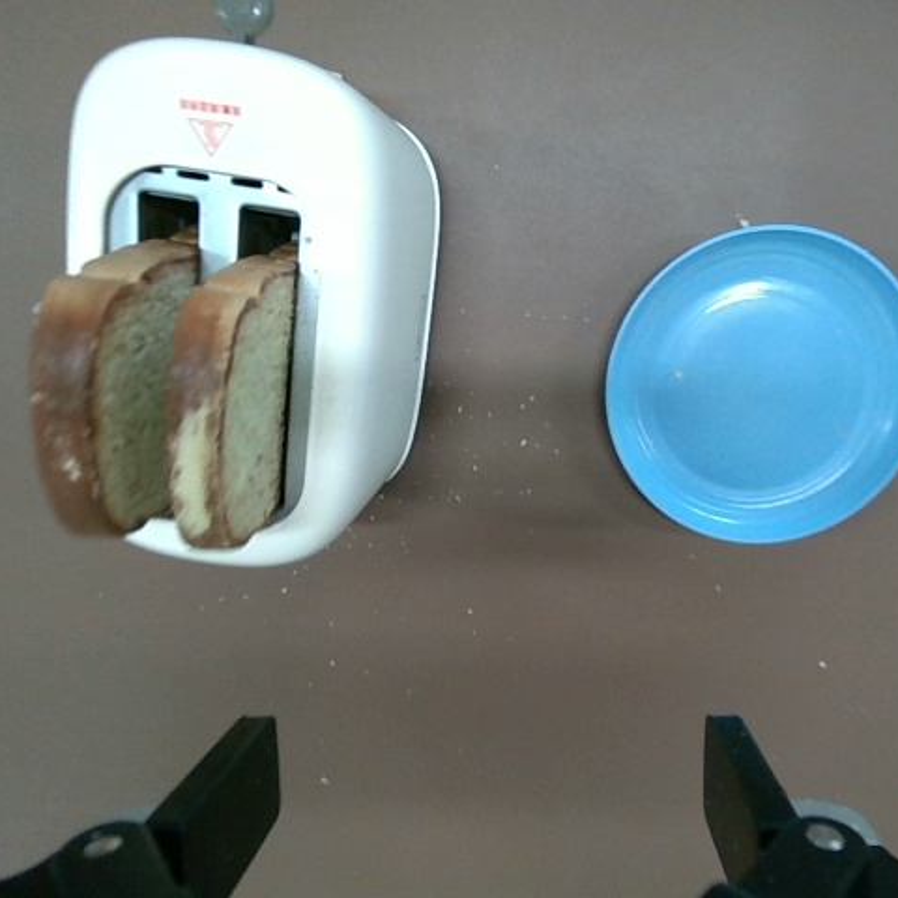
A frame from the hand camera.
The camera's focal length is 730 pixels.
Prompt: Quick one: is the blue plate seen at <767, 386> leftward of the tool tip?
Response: No

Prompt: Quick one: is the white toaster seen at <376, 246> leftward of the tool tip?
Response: Yes

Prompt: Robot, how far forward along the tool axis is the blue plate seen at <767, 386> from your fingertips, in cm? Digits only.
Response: 30.7

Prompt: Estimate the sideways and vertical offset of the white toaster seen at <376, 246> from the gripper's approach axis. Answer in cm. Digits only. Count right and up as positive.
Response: (-5.9, 13.8)

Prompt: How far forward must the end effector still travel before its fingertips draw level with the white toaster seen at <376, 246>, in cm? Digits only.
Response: 15.4

